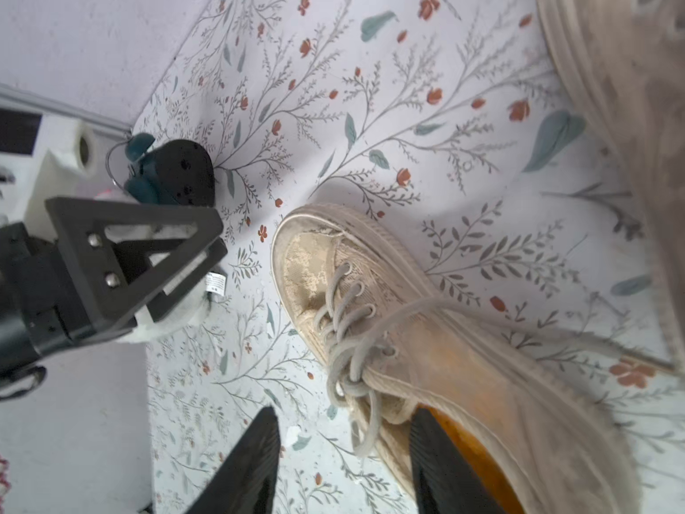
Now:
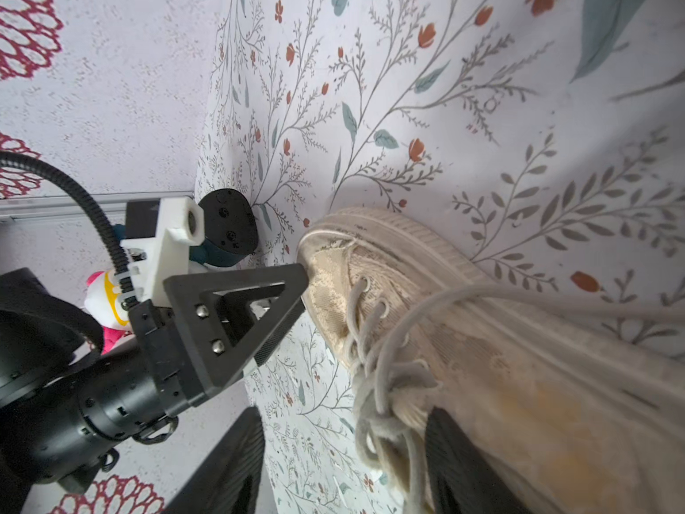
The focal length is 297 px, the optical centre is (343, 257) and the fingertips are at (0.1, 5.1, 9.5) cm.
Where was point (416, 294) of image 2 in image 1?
[391, 284]
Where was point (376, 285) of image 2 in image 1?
[357, 271]
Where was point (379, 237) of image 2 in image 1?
[365, 236]
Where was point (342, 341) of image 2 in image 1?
[309, 312]
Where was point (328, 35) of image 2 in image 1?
[349, 52]
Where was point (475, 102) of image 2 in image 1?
[457, 160]
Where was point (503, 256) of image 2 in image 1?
[449, 274]
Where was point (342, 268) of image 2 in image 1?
[329, 252]
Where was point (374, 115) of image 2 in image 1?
[374, 136]
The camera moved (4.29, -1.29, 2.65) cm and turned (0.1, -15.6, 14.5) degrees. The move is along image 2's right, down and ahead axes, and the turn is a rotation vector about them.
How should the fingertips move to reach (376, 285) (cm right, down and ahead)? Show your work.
Match in image 1: (357, 271)
Lens distortion: small
With the camera's turn undone = (357, 271) rotated by (-0.1, 15.6, -14.5) degrees = (444, 258)
Parallax in x = 444 - 376 = 68 px
Pixels from centre = 444 - 343 = 101 px
Depth = (focal length × move right - pixels from centre × move ahead) / parallax = (297 × 4.29 - 101 × 2.65) / 68 = (1274.13 - 267.65) / 68 = 1006.48 / 68 = 14.8 cm
Right of the camera = (x - centre x) × depth / focal length = (376 - 343) × 14.8 / 297 = 1.6 cm
Down from the camera = (y - centre y) × depth / focal length = (285 - 257) × 14.8 / 297 = 1.4 cm
Offset = (right, down, depth) - fingertips = (1.6, 1.4, 14.8) - (0.1, 5.1, 9.5) = (1.5, -3.7, 5.3) cm
Between the fingers? no
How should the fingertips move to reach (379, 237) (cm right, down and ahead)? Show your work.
Match in image 1: (365, 236)
Lens distortion: small
With the camera's turn undone = (365, 236) rotated by (-0.1, 15.6, -14.5) degrees = (443, 220)
Parallax in x = 443 - 379 = 64 px
Pixels from centre = 443 - 343 = 100 px
Depth = (focal length × move right - pixels from centre × move ahead) / parallax = (297 × 4.29 - 100 × 2.65) / 64 = (1274.13 - 265) / 64 = 1009.13 / 64 = 15.8 cm
Right of the camera = (x - centre x) × depth / focal length = (379 - 343) × 15.8 / 297 = 1.9 cm
Down from the camera = (y - centre y) × depth / focal length = (237 - 257) × 15.8 / 297 = -1.1 cm
Offset = (right, down, depth) - fingertips = (1.9, -1.1, 15.8) - (0.1, 5.1, 9.5) = (1.8, -6.2, 6.3) cm
Between the fingers? no
